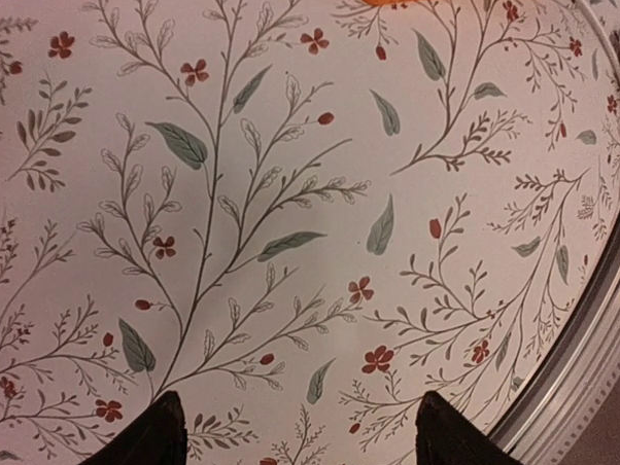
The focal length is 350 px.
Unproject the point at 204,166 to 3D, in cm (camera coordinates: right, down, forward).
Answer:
(-5.0, -3.2, 16.0)

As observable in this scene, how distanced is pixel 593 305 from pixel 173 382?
1.089ft

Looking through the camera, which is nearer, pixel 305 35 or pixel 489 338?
pixel 305 35

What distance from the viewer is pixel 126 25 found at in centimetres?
14.1

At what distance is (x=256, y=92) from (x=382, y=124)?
0.066m

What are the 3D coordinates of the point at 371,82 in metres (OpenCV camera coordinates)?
(0.032, -0.078, 0.170)

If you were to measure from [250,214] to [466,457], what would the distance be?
137mm

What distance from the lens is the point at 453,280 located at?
0.195m

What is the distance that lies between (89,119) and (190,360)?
13.6 cm

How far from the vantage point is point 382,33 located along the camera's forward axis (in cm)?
16.7

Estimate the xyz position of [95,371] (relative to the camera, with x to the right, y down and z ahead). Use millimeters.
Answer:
(-121, 79, 162)

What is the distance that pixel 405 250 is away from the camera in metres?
0.186

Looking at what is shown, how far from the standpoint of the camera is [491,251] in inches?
7.82

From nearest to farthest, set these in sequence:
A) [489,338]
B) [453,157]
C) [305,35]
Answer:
[305,35], [453,157], [489,338]

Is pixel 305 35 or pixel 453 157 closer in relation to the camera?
pixel 305 35

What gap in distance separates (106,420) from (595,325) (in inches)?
15.30

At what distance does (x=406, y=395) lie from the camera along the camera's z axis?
201mm

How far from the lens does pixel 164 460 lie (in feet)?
0.250

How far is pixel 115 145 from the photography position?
0.492ft

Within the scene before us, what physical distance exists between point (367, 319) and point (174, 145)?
135mm

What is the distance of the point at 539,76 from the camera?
0.191m

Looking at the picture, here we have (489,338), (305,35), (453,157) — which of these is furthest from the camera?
(489,338)
